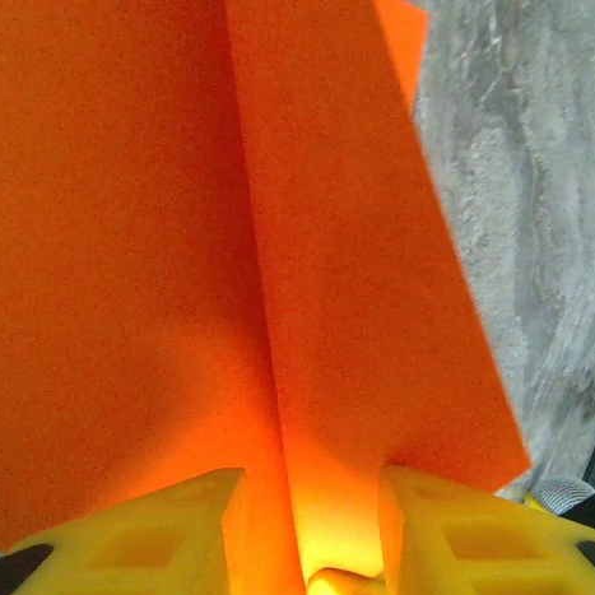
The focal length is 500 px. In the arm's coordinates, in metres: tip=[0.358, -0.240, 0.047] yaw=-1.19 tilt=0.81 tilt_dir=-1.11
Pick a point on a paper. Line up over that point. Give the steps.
Paper: pixel (145, 255)
Where the gripper would land: (224, 434)
Error right in the image ≈ -0.012 m
Error up in the image ≈ 0.043 m
Image right, in the arm's axes = (cos(yaw), sin(yaw)) = (cos(-1.19), sin(-1.19)) = (0.372, -0.928)
Image up, in the arm's axes = (-sin(yaw), cos(yaw)) = (0.928, 0.372)
Move = error right × image right + error up × image up = -0.012 × (0.372, -0.928) + 0.043 × (0.928, 0.372) = (0.035, 0.027) m
Target = tip + move = (0.358, -0.240) + (0.035, 0.027) = (0.393, -0.213) m
Length of the move = √(0.035² + 0.027²) = 0.044 m
Lined up already (within 0.02 m)? 0.044 ≥ 0.02, so no
